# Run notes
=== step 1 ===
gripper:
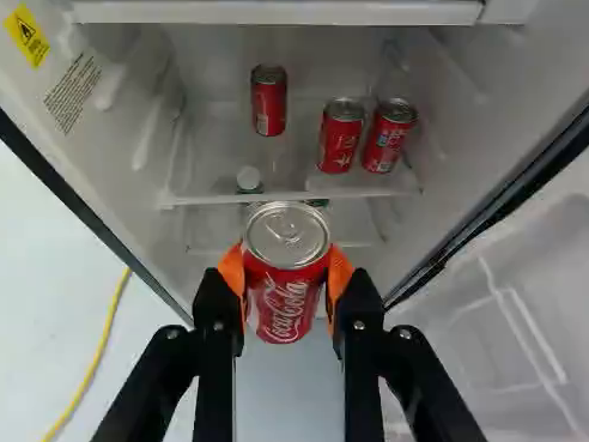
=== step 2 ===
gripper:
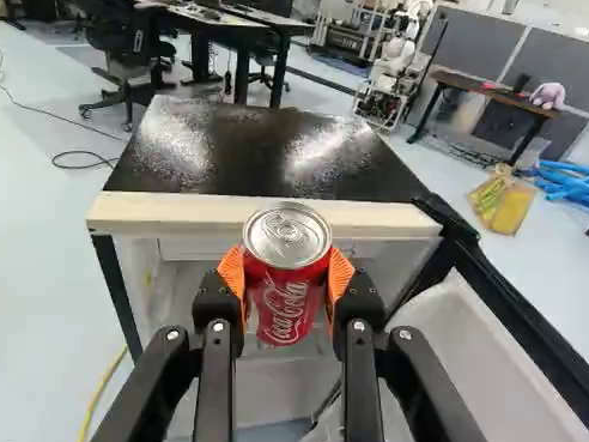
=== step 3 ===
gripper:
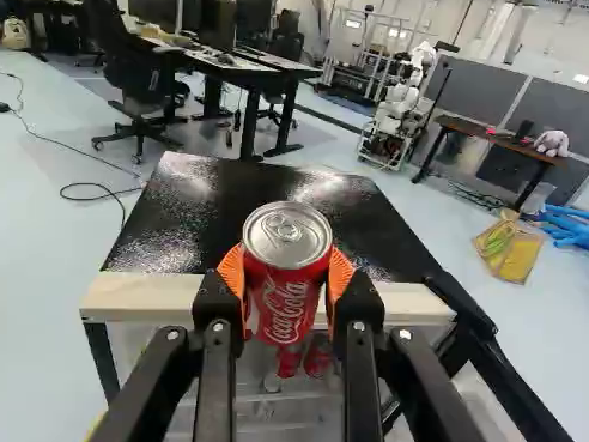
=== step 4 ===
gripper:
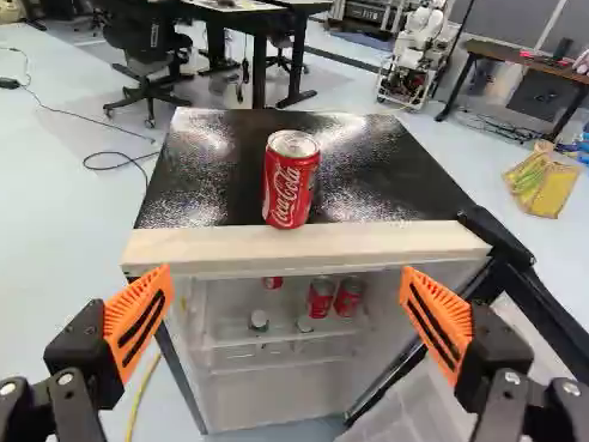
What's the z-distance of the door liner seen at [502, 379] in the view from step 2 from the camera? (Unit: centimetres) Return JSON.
{"value_cm": 33.0}

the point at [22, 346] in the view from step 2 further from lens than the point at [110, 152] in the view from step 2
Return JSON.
{"value": false}

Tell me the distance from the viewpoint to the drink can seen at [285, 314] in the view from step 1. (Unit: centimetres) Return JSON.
{"value_cm": 15.5}

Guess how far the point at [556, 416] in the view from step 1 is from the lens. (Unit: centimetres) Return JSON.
{"value_cm": 20.3}

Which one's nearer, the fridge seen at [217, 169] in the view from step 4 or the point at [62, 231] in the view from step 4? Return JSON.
{"value": "fridge seen at [217, 169] in the view from step 4"}

